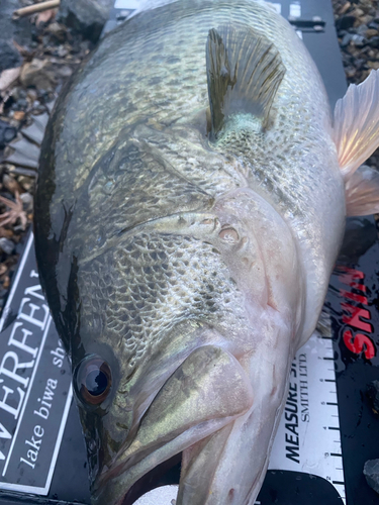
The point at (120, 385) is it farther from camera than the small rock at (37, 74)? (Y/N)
N.

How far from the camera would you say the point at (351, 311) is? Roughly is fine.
Looking through the camera, the point at (351, 311) is about 257 mm away.

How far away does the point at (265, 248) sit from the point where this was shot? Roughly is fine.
Along the camera's viewing axis, the point at (265, 248) is 182 mm out.

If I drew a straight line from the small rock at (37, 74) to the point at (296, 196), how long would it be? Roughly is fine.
A string stretched from the small rock at (37, 74) to the point at (296, 196) would measure 251 mm.

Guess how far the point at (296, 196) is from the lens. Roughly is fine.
Looking through the camera, the point at (296, 196) is about 204 mm away.

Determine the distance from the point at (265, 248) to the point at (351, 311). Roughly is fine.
The point at (265, 248) and the point at (351, 311) are 94 mm apart.

